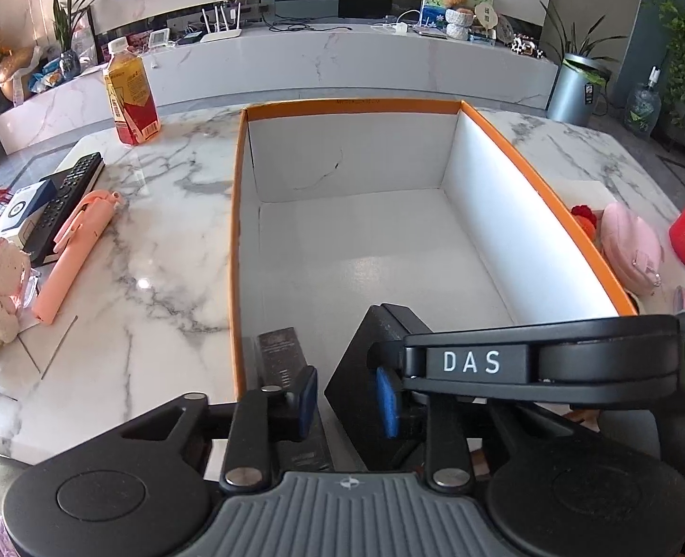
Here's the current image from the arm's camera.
Q: Which one is deeper in the image, point [290, 50] or point [226, 316]? Reply in plain English.
A: Point [290, 50] is the more distant one.
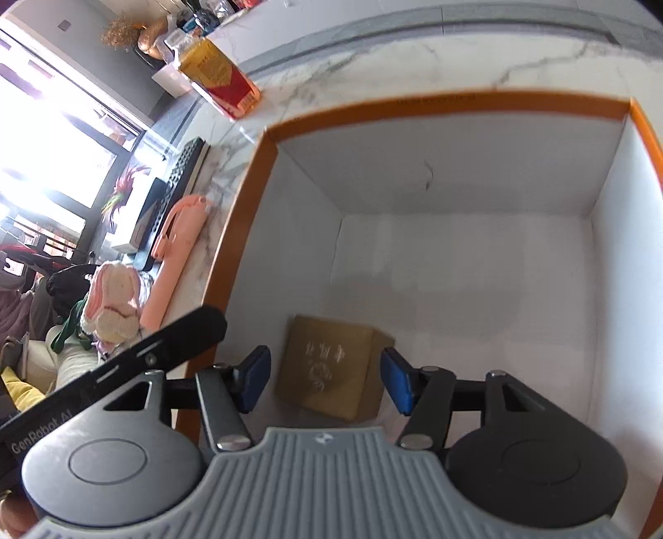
Q: Which one is deeper in the image, point [267, 119] or point [97, 178]? Reply in plain English.
A: Point [97, 178] is the more distant one.
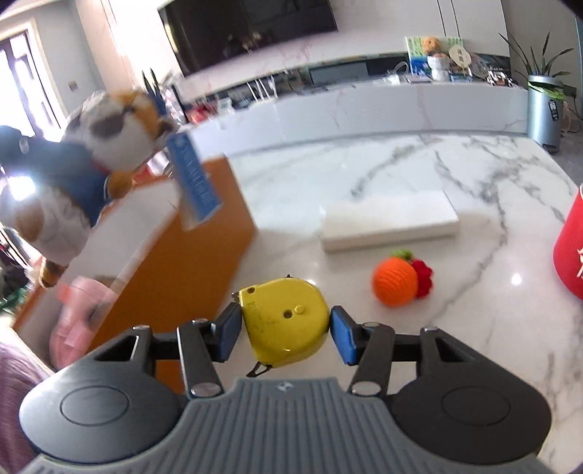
Q: Which one is deeper in the image, point [225, 27] or point [301, 246]? Reply in plain English.
A: Point [225, 27] is the more distant one.
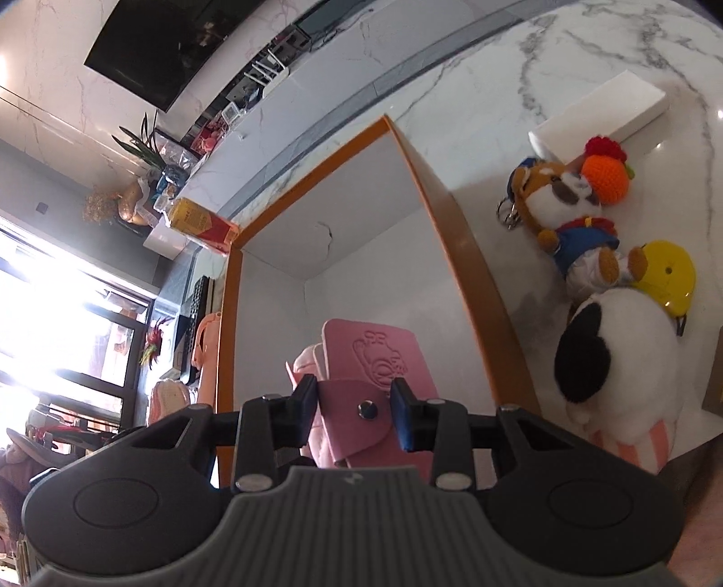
Q: Which one is deeper in the image, point [256, 202] or point [410, 359]? Reply in plain English.
A: Point [256, 202] is the more distant one.
